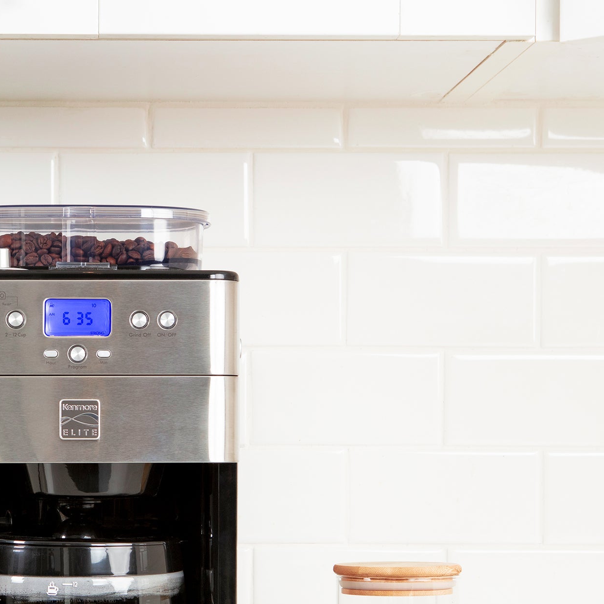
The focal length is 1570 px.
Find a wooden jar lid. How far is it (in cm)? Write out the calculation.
Pixel: (397, 570)
Edges: (334, 570), (461, 570)
Size in the image = 461 − 334 = 127 px
Actual size ≈ 9.0 cm
Distance = focal length × actual size / size in the image = 1570 × 9.0 / 127 = 111.3 cm
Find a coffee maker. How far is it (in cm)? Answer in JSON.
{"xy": [75, 512], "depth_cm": 114.0}
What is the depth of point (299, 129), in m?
1.329
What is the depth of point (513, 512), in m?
1.340
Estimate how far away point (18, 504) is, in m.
1.159
